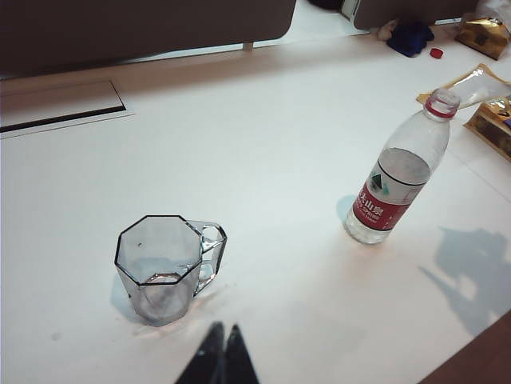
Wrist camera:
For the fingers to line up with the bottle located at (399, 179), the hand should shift 0.165 m to the right.
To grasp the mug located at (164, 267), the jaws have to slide left.
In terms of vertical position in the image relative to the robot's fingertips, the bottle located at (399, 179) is further up.
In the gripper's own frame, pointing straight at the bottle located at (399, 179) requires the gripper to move down.
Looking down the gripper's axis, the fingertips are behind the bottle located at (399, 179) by 0.313 m.
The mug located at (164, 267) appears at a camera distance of 0.424 m.
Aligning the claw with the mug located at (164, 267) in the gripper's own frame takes 0.108 m to the left and 0.202 m down.
